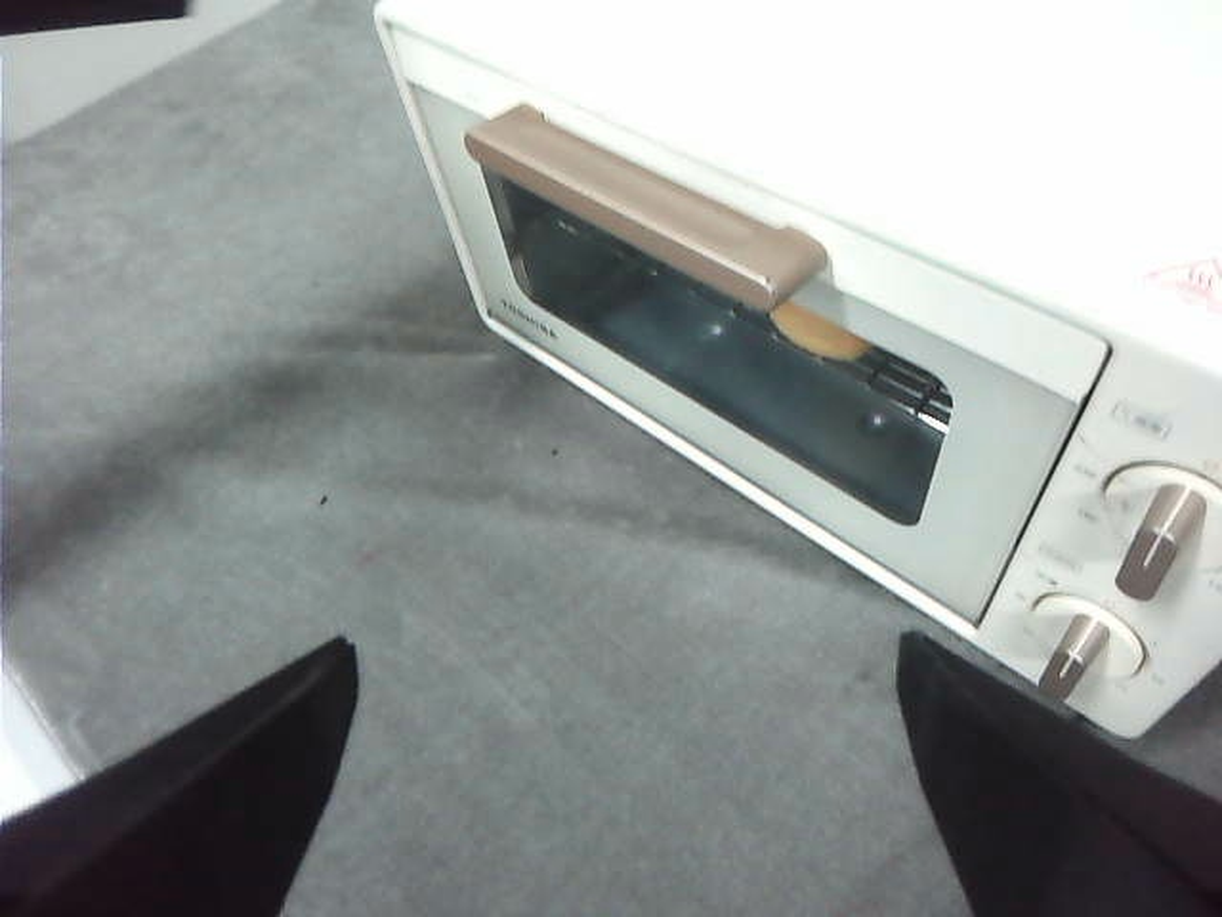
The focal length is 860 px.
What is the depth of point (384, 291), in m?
0.555
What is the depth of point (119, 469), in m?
0.491
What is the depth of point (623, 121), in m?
0.280
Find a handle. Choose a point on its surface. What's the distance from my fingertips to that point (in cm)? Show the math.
Where the fingertips would meet: pixel (633, 662), depth ≈ 12.3 cm
Handle: pixel (757, 262), depth ≈ 24.6 cm
Ahead = object depth − fingertip depth = 24.6 − 12.3 = 12.3 cm
Right of the fingertips ≈ 3.6 cm
Down from the fingertips ≈ -8.5 cm
Distance = √(ahead² + right² + down²) = √(12.3² + 3.6² + (-8.5)²) = 15.4 cm
